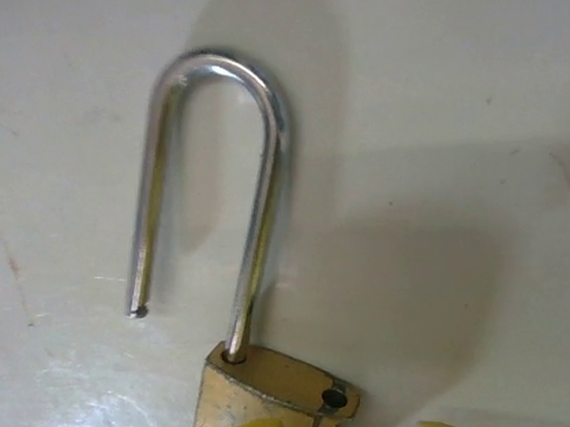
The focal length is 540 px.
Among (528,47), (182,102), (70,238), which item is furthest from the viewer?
(70,238)

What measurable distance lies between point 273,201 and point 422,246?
0.087 ft

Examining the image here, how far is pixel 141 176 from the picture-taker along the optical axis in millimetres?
101

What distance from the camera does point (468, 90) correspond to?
0.248 ft

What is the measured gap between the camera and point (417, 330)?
93mm

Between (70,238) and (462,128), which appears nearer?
(462,128)

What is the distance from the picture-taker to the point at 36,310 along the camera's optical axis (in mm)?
126

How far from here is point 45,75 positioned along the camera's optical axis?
100 millimetres

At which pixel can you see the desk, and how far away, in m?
(563,92), 0.071 m

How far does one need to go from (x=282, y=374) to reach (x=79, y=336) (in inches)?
2.03

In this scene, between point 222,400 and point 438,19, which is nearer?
point 438,19

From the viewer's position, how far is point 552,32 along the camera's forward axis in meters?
0.069

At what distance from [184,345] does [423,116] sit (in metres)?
0.069

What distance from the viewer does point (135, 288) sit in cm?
11.2

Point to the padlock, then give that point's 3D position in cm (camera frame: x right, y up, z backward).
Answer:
[266,399], at (-0.3, -3.3, -9.4)

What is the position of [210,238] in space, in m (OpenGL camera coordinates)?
(-0.014, -0.005, -0.101)

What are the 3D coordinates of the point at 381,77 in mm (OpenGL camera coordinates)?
(14, 20, -79)

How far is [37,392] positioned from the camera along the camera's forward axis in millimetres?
138
